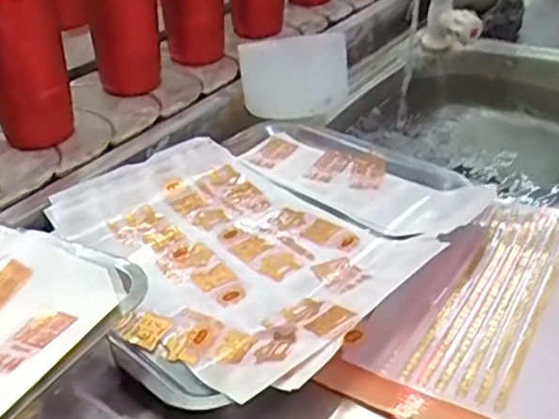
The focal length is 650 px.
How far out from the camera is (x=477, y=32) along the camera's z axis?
909 mm

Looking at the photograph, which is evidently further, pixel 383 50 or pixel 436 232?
pixel 383 50

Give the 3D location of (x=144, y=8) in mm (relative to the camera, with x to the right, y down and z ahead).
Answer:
(-160, -239, 762)

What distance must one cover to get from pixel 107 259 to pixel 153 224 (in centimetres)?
13.8

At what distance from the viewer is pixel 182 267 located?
53.0 cm

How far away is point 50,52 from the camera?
2.087ft

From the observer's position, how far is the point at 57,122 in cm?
66.7

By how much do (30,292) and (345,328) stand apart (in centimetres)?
21.4

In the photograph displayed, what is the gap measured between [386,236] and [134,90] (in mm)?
399

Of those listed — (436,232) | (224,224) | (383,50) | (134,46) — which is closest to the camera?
(436,232)

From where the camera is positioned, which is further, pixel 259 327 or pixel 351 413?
pixel 259 327

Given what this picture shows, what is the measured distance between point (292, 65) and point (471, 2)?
49.0cm

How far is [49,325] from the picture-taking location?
0.408m

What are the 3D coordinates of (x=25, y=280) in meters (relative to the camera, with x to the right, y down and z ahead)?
(-0.176, 0.049, 0.439)

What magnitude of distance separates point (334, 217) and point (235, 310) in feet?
0.483

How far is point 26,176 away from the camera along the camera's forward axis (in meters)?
0.636

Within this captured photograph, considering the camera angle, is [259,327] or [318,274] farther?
[318,274]

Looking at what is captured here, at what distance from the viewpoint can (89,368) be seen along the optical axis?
41.4 cm

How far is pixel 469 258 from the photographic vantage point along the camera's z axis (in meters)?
0.512

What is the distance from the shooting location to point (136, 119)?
2.393ft

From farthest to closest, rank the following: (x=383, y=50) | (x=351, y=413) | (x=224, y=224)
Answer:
(x=383, y=50) → (x=224, y=224) → (x=351, y=413)

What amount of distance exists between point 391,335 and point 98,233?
274 millimetres

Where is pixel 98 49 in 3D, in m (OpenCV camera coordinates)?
(-0.217, -0.193, 0.768)
